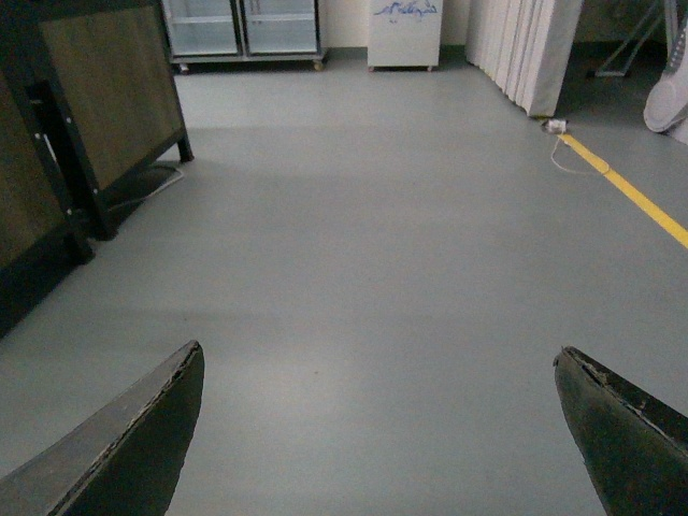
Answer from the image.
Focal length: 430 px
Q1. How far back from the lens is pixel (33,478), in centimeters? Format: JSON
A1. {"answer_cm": 6.0}

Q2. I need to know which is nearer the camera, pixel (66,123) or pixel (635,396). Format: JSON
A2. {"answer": "pixel (635,396)"}

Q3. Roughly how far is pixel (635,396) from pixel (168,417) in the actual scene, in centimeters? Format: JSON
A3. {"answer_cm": 8.7}

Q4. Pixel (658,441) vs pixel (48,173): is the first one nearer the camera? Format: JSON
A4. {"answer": true}

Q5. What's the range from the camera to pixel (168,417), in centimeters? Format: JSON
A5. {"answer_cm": 8.0}

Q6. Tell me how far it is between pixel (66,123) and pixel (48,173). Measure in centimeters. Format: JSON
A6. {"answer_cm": 14.1}

